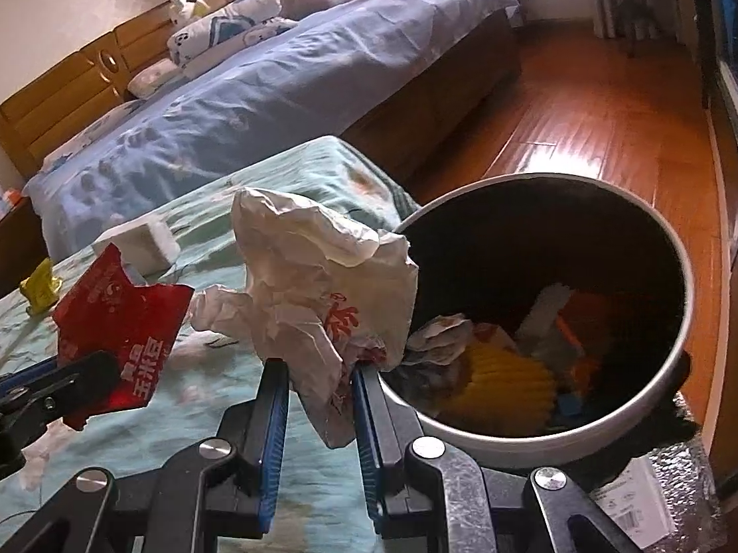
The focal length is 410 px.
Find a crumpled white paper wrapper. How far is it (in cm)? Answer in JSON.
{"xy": [320, 274], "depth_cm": 11.8}
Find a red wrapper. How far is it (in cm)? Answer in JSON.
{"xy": [121, 327], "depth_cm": 16.3}
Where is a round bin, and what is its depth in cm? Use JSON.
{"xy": [632, 433], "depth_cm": 13.1}
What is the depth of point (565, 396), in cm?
22.4
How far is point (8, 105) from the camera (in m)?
1.82
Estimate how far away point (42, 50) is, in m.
1.91
